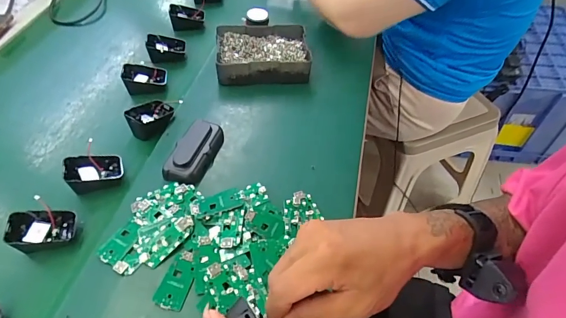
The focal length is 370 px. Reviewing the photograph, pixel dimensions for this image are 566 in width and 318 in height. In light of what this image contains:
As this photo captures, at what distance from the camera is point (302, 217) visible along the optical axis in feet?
1.542

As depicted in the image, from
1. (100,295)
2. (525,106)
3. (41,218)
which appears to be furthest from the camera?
(525,106)

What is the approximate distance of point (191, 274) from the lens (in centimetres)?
41.9

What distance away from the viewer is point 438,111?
82.6 centimetres

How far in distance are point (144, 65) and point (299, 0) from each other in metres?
0.362

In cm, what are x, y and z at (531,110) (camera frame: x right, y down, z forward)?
(86.1, -17.0, 128.2)

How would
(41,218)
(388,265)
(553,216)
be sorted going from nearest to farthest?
1. (388,265)
2. (553,216)
3. (41,218)

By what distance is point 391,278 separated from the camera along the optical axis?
0.259m

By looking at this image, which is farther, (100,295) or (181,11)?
(181,11)

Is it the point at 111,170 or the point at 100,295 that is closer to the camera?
the point at 100,295

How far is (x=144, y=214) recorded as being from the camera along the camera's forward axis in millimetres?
462

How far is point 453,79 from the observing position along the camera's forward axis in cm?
76.1

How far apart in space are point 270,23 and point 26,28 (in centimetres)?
50.0

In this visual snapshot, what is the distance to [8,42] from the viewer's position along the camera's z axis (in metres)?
0.740

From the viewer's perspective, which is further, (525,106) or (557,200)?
(525,106)

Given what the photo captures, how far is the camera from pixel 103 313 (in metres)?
0.394

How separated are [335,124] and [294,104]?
0.082 metres

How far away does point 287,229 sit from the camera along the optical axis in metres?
0.455

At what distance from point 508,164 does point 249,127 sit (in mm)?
1288

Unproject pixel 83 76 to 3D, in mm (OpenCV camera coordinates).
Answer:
(-353, -146, 655)

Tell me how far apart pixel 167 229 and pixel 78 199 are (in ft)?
0.489

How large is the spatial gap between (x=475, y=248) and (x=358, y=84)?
404 millimetres

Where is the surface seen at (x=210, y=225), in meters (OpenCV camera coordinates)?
(-0.090, 0.083, 0.457)
